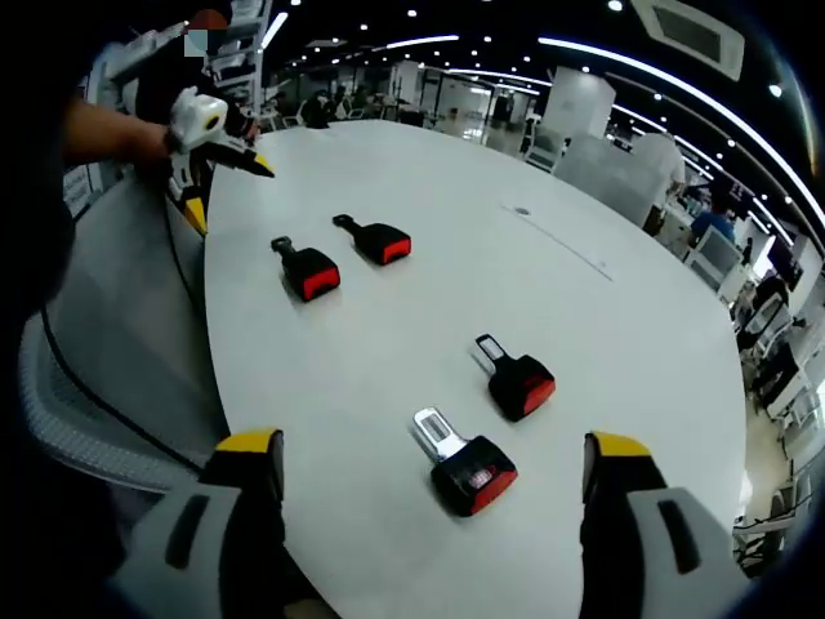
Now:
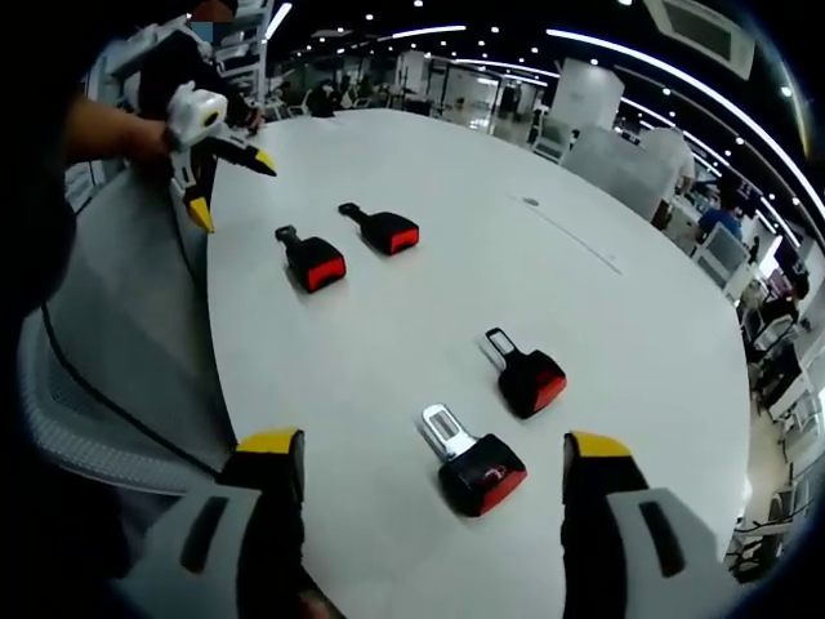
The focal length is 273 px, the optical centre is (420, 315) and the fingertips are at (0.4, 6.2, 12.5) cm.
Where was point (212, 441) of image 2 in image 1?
[207, 445]
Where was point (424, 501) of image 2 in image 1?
[417, 502]
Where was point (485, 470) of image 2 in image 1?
[475, 470]
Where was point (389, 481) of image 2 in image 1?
[382, 484]
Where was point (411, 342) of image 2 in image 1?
[404, 348]
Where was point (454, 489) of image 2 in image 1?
[446, 490]
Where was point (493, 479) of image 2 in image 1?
[483, 479]
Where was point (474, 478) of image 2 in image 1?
[465, 479]
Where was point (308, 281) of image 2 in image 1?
[304, 291]
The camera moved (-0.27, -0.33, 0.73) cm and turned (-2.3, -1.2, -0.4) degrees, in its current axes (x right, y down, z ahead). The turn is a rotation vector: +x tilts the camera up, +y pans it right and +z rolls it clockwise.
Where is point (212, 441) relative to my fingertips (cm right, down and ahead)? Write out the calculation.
Same point in image 1: (207, 445)
Lens distortion: too large to triangulate
Depth by eye ≈ 15.1 cm
Right of the camera ≈ -16.5 cm
Down from the camera ≈ 10.0 cm
Offset = (right, down, depth) − fingertips = (-16.5, 10.0, 15.1) − (0.4, 6.2, 12.5) = (-16.9, 3.8, 2.6) cm
Would the fingertips close on that exact spot? no
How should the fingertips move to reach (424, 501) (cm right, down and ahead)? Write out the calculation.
Same point in image 1: (417, 502)
Lens distortion: too large to triangulate
Depth by eye ≈ 15.8 cm
Right of the camera ≈ 0.3 cm
Down from the camera ≈ 12.9 cm
Offset = (right, down, depth) − fingertips = (0.3, 12.9, 15.8) − (0.4, 6.2, 12.5) = (-0.1, 6.7, 3.3) cm
Would the fingertips close on that exact spot? no
